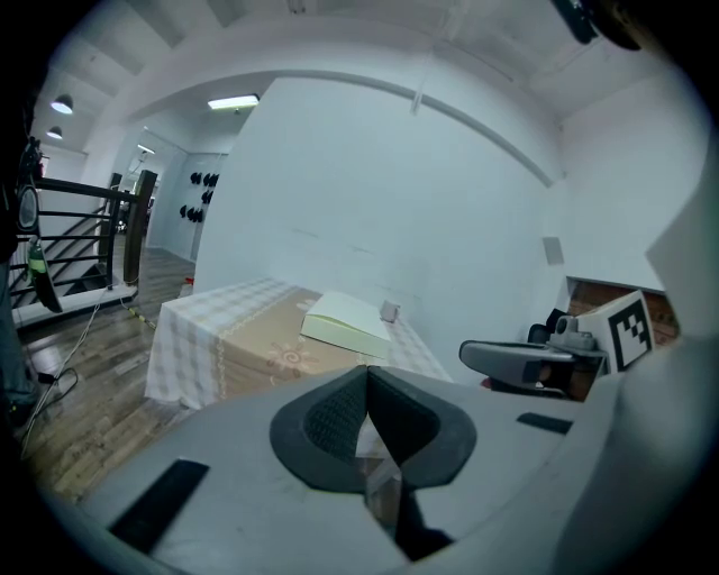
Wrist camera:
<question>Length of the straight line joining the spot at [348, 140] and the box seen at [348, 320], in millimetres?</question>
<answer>961mm</answer>
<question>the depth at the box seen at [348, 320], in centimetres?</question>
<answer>45.1cm</answer>
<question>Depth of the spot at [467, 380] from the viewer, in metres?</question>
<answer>1.005m</answer>
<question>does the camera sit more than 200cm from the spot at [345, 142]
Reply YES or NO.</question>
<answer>NO</answer>
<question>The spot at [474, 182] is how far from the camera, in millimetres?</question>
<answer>830mm</answer>
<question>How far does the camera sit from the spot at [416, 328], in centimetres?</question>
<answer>93.3cm</answer>
